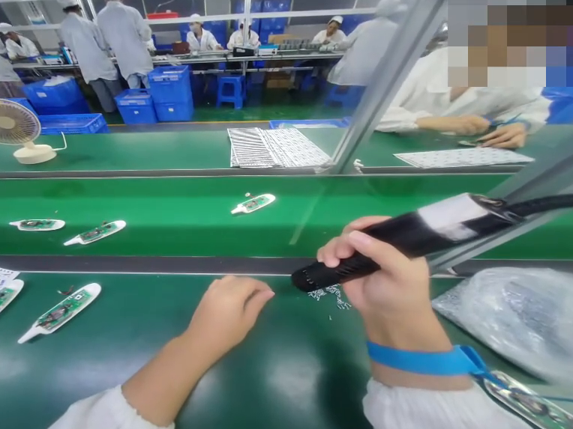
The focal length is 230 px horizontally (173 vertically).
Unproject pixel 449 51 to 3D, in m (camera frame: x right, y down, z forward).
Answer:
(0.483, -0.677, 0.879)

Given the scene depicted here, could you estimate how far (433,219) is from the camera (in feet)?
0.704

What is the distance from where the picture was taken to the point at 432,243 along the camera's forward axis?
9.27 inches

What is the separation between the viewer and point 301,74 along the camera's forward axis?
4.201 meters

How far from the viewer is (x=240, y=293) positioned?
293 millimetres

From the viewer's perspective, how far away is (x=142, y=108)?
247.3 centimetres

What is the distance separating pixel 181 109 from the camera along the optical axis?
2.629 m

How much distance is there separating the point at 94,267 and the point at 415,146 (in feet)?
3.766

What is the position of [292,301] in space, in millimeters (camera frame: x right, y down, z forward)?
(6, 234, 511)

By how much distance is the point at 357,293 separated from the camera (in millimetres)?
267

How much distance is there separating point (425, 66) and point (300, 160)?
24.15 inches

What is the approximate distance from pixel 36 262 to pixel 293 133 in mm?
889

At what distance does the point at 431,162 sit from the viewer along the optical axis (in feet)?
2.601

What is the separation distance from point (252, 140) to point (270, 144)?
0.219ft

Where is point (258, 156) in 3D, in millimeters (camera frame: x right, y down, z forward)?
(-82, -223, 672)

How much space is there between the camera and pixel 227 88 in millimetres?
3101
